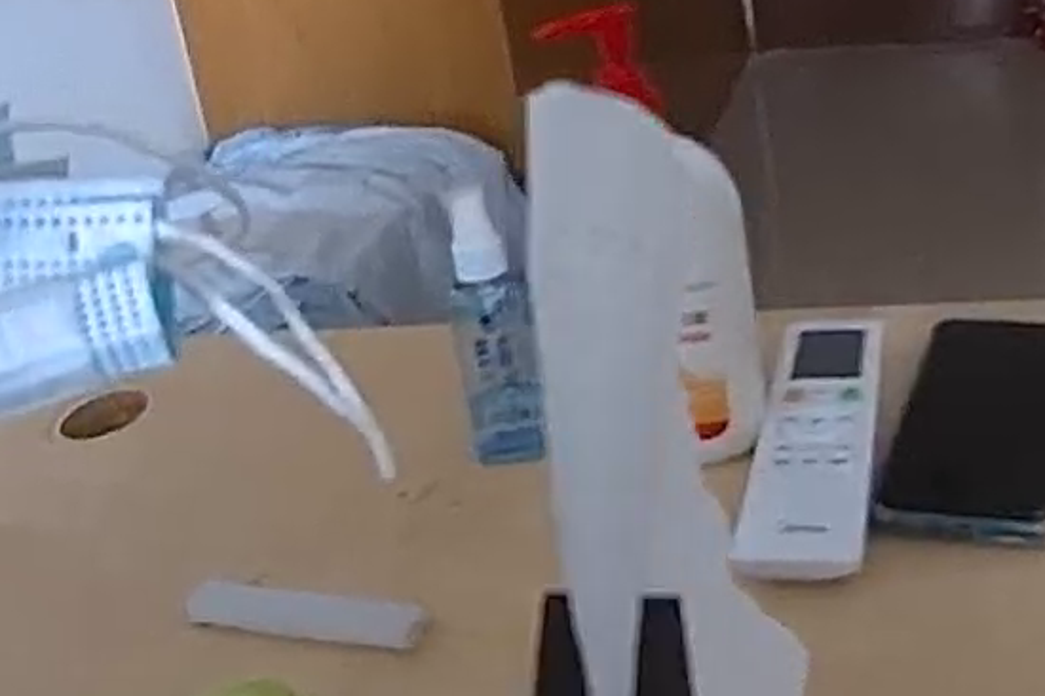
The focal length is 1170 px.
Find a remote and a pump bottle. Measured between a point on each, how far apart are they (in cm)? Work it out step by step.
Remote: at (810, 451), depth ~ 46.9 cm
Pump bottle: at (711, 343), depth ~ 48.0 cm
Gap across the image ~ 5.9 cm
Depth gap = 48.0 - 46.9 = 1.1 cm
Distance = sqrt(gap across the image**2 + depth gap**2) = sqrt(5.9**2 + 1.1**2) = 6.0 cm
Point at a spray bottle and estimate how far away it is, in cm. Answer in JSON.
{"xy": [491, 343], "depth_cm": 51.4}
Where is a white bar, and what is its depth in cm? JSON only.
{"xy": [304, 611], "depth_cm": 45.0}
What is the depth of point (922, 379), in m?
0.519
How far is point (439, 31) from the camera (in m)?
1.778
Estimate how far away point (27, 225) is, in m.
0.167
